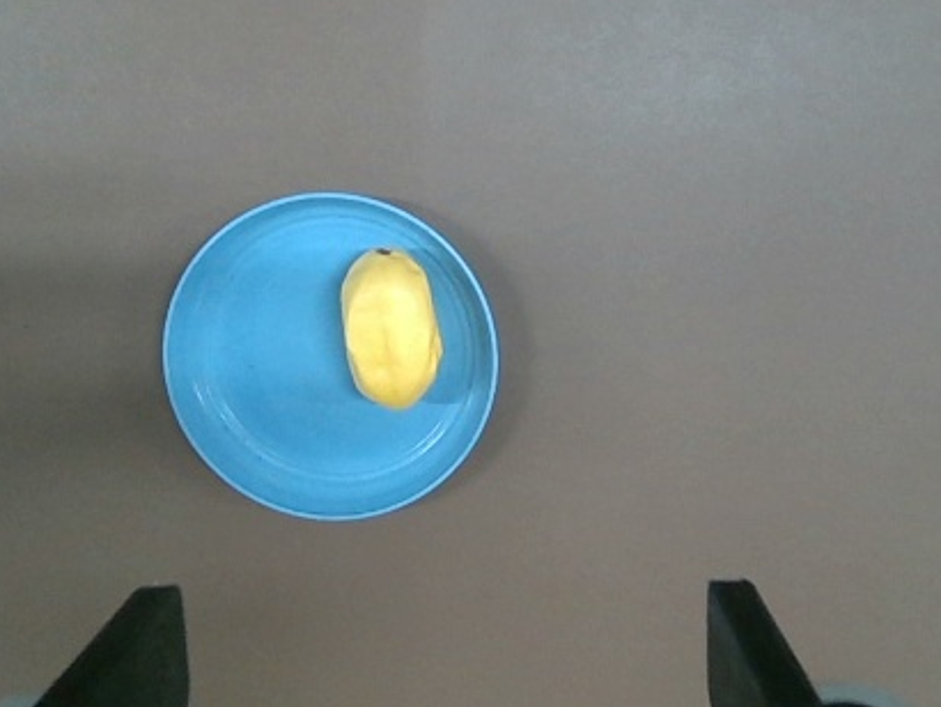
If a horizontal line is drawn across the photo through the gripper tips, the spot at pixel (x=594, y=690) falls below it.
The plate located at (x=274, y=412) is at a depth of 548 millimeters.
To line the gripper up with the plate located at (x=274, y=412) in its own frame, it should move 128 millimeters left and 68 millimeters down.
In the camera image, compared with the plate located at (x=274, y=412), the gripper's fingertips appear lower.
